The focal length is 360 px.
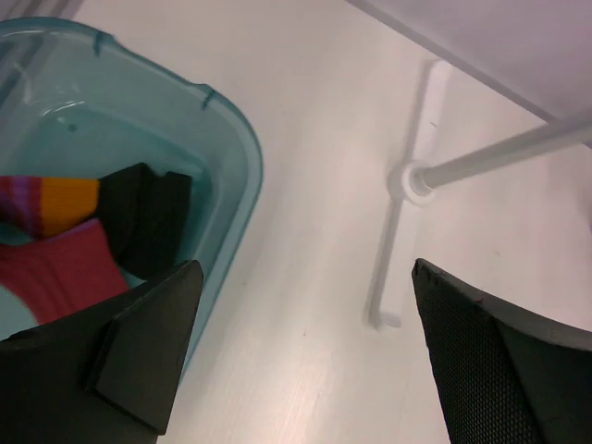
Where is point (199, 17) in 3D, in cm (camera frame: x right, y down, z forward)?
(-11.8, -24.0, 41.8)

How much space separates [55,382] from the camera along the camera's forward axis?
65 millimetres

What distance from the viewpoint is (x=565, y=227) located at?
1.785 ft

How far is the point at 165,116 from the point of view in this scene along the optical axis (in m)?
0.352

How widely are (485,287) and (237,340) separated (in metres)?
0.331

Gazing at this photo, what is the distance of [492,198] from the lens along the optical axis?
0.508m

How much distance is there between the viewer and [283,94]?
1.422ft

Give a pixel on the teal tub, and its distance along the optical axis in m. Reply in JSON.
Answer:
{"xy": [241, 148], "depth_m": 0.326}

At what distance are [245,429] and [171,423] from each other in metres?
0.072

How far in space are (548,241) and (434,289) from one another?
51.5 centimetres

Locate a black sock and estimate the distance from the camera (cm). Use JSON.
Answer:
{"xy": [147, 216], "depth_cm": 33.3}

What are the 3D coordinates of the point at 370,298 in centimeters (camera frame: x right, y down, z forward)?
(8.2, 8.9, 42.3)

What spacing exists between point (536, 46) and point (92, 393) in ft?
2.032

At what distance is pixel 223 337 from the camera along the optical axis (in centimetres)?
36.7

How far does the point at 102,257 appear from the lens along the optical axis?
0.308 metres

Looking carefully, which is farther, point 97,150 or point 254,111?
point 254,111

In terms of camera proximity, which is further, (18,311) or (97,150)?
(97,150)

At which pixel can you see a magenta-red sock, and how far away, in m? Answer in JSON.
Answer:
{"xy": [55, 274], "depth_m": 0.282}

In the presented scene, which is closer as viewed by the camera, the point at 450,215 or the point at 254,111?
the point at 254,111

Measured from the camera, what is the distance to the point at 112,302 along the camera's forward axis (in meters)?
0.099
